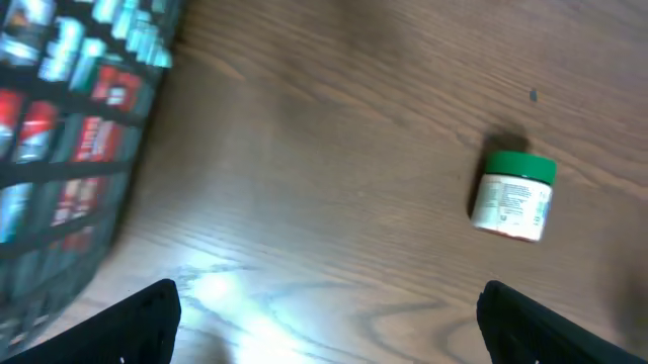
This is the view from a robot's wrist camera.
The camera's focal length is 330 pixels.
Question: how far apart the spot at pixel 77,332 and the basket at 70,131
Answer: 5.4 in.

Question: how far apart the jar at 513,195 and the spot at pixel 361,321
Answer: 8.1 in.

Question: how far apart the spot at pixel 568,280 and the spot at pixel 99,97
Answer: 20.2 in.

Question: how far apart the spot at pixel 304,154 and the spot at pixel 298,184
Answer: 1.3 in.

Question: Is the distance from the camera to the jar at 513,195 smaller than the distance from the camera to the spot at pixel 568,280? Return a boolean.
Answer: True

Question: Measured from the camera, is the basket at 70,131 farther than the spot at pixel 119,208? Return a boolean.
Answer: False

